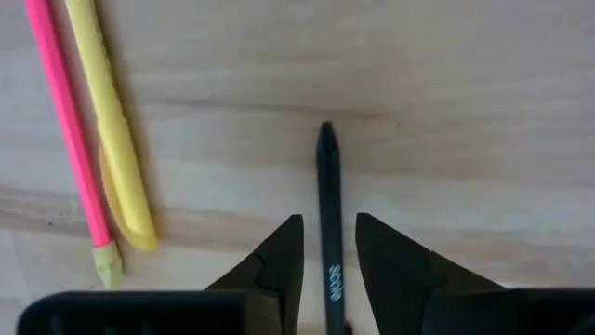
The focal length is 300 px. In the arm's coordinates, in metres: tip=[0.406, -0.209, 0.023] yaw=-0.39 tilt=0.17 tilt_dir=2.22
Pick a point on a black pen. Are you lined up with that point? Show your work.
Black pen: at (328, 186)
Where the gripper would land: (331, 197)
Gap right in the picture ≈ -0.002 m
Gap up in the picture ≈ 0.005 m
Picture right, in the arm's axes = (cos(yaw), sin(yaw)) = (cos(-0.39), sin(-0.39)) = (0.925, -0.380)
Picture up, in the arm's axes = (-sin(yaw), cos(yaw)) = (0.380, 0.925)
Move = gap right * picture right + gap up * picture up = -0.002 * (0.925, -0.380) + 0.005 * (0.380, 0.925) = (0.000, 0.005) m
Target = tip + move = (0.406, -0.209) + (0.000, 0.005) = (0.406, -0.204) m
Distance to move = sqrt(0.000^2 + 0.005^2) = 0.005 m
Lined up (within 0.02 m)? 0.005 < 0.02, so yes
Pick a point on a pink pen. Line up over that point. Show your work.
Pink pen: at (66, 122)
Where the gripper would land: (331, 197)
Gap right in the picture ≈ -0.129 m
Gap up in the picture ≈ 0.032 m
Picture right, in the arm's axes = (cos(yaw), sin(yaw)) = (cos(-0.39), sin(-0.39)) = (0.925, -0.380)
Picture up, in the arm's axes = (-sin(yaw), cos(yaw)) = (0.380, 0.925)
Move = gap right * picture right + gap up * picture up = -0.129 * (0.925, -0.380) + 0.032 * (0.380, 0.925) = (-0.107, 0.079) m
Target = tip + move = (0.406, -0.209) + (-0.107, 0.079) = (0.299, -0.130) m
Distance to move = sqrt((-0.107)^2 + 0.079^2) = 0.133 m
Lined up before moving (within 0.02 m)? 0.133 >= 0.02, so no
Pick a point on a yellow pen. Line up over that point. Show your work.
Yellow pen: at (106, 131)
Where the gripper would land: (331, 197)
Gap right in the picture ≈ -0.106 m
Gap up in the picture ≈ 0.029 m
Picture right, in the arm's axes = (cos(yaw), sin(yaw)) = (cos(-0.39), sin(-0.39)) = (0.925, -0.380)
Picture up, in the arm's axes = (-sin(yaw), cos(yaw)) = (0.380, 0.925)
Move = gap right * picture right + gap up * picture up = -0.106 * (0.925, -0.380) + 0.029 * (0.380, 0.925) = (-0.087, 0.067) m
Target = tip + move = (0.406, -0.209) + (-0.087, 0.067) = (0.319, -0.142) m
Distance to move = sqrt((-0.087)^2 + 0.067^2) = 0.110 m
Lined up before moving (within 0.02 m)? 0.110 >= 0.02, so no
